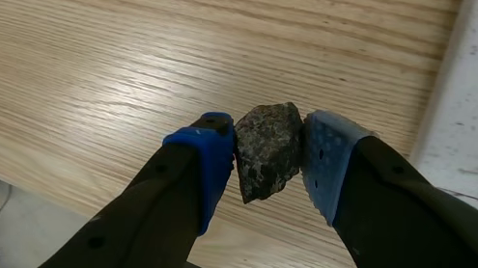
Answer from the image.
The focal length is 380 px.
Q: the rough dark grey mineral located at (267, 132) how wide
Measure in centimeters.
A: approximately 2.4 cm
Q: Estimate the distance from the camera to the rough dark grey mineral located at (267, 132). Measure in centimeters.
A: approximately 12.8 cm
